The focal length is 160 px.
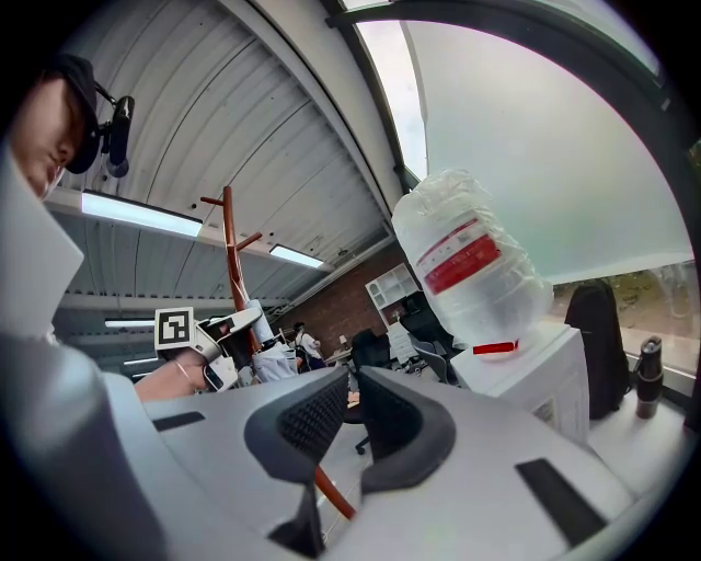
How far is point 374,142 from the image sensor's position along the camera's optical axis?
141.0 centimetres

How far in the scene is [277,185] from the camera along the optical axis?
5.565ft

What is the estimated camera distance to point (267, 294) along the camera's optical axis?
405.2 centimetres

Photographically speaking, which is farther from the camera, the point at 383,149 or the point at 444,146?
the point at 383,149

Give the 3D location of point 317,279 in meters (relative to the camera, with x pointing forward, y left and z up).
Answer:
(4.473, 1.023, 0.126)

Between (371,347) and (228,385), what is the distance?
170.6 centimetres

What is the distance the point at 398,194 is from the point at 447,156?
1587 millimetres

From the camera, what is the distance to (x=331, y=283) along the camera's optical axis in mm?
4303

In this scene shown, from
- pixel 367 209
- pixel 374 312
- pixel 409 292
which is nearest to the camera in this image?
pixel 367 209

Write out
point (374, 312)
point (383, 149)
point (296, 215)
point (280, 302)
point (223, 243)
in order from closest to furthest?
point (383, 149)
point (223, 243)
point (296, 215)
point (374, 312)
point (280, 302)

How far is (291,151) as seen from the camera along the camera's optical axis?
4.621ft

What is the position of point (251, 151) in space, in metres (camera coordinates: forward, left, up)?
(1.200, 0.999, 1.290)

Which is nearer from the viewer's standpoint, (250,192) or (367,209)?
(250,192)

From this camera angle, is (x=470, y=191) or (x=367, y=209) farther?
(x=367, y=209)

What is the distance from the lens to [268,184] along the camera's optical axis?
1.624m

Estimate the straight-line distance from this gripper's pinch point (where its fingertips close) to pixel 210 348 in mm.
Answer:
234

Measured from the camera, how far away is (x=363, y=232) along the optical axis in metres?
3.564

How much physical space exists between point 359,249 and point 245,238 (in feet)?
8.284

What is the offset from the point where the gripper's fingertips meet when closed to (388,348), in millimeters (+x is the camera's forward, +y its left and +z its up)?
(1581, -368, -635)

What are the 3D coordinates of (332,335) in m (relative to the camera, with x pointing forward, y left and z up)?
(4.205, 0.575, -1.341)

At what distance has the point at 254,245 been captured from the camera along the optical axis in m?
2.210

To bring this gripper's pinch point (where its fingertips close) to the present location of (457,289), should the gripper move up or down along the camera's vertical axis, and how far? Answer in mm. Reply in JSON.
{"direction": "up", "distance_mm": 41}

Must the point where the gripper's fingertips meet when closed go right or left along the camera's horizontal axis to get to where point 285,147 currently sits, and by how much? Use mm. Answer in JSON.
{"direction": "left", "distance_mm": 695}

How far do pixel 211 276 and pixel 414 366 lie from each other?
12.492ft

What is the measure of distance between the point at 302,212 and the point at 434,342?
7.890ft

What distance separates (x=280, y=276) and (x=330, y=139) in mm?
2965

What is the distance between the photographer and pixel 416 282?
335.1cm
